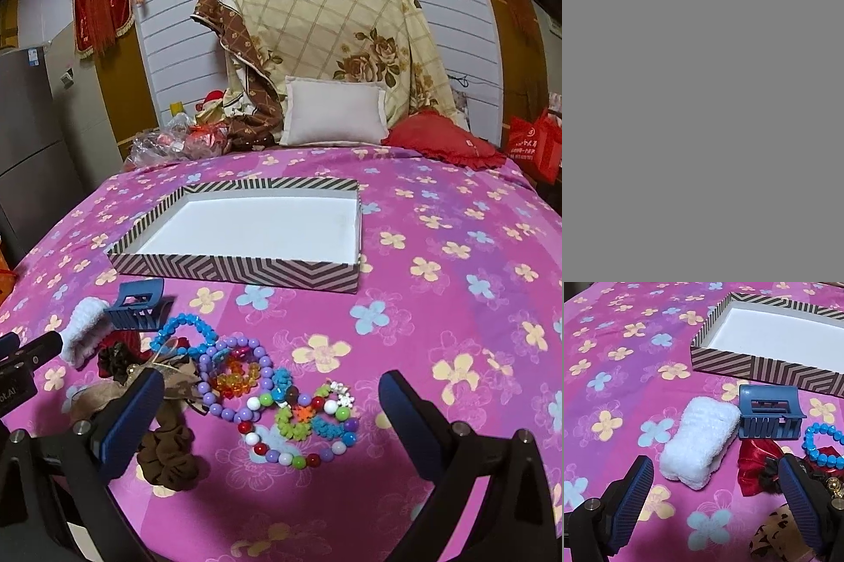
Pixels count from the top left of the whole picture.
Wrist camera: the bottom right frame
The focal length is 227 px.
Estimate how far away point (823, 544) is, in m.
0.055
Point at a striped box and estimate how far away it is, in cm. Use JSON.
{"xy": [793, 374], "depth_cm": 25.9}
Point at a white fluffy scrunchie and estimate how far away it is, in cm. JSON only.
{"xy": [699, 449], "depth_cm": 17.3}
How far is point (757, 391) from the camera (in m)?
0.232
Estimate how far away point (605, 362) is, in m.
0.329
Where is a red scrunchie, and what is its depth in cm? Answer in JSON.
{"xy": [754, 466], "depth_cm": 18.6}
